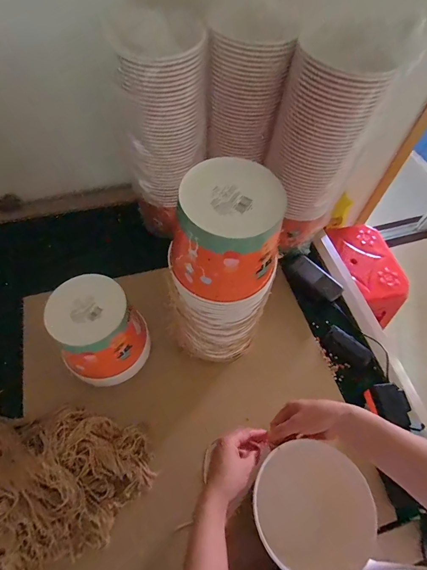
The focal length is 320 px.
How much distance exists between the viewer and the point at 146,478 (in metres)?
0.545

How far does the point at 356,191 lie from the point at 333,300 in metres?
0.812

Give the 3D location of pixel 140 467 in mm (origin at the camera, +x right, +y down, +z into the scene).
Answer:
(-124, 307, 546)

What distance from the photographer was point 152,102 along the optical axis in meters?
0.516

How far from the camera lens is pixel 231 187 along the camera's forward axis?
1.307ft

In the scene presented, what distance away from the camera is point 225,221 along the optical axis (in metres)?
0.373

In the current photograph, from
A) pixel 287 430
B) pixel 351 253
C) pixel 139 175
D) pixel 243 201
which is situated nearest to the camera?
pixel 243 201

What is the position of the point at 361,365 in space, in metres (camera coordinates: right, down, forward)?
(0.306, 0.167, 0.671)

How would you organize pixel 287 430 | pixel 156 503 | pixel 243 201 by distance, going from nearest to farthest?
1. pixel 243 201
2. pixel 287 430
3. pixel 156 503

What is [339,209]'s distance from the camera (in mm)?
1098

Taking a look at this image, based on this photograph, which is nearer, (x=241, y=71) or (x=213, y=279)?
(x=213, y=279)

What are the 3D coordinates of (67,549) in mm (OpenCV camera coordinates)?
(-221, 399, 491)

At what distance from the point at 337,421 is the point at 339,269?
0.433 metres

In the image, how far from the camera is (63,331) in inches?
19.80

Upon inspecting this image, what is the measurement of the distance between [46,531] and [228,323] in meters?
0.413

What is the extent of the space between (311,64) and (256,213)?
30.0cm

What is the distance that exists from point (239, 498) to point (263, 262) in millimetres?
319

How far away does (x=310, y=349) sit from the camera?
699 mm

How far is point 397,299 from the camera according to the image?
0.953 meters

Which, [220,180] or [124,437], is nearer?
[220,180]

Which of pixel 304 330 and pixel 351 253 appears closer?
pixel 304 330

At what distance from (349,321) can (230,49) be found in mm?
567

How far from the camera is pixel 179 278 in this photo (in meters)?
0.462
